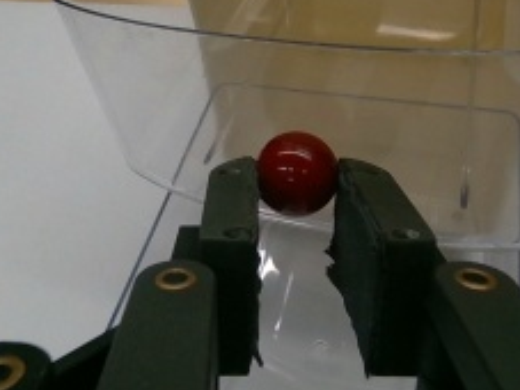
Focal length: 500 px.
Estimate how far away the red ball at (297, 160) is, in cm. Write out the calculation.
Real size ≈ 1.9 cm
Opposite edges: (297, 131), (297, 216)
Apparent size = 216 − 131 = 85 px
Depth = focal length × real size ÷ apparent size = 500 × 1.9 ÷ 85 = 11.2 cm
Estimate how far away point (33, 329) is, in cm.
23.7
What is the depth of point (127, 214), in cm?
28.0
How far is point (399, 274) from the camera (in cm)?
7.5
